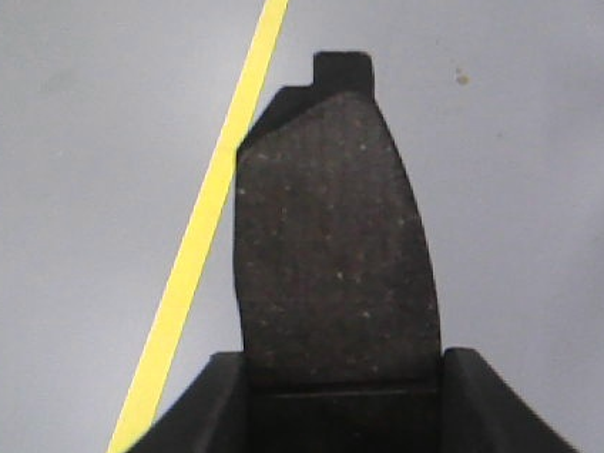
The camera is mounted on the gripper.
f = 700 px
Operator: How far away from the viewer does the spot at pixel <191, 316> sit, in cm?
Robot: 123.1 cm
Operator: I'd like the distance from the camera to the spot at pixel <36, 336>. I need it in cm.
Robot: 122.2 cm
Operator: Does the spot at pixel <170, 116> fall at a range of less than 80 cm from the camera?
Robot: No
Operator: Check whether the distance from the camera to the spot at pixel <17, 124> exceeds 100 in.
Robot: No
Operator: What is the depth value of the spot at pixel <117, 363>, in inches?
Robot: 46.7 in
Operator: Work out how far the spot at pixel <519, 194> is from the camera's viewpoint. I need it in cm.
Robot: 134.7 cm
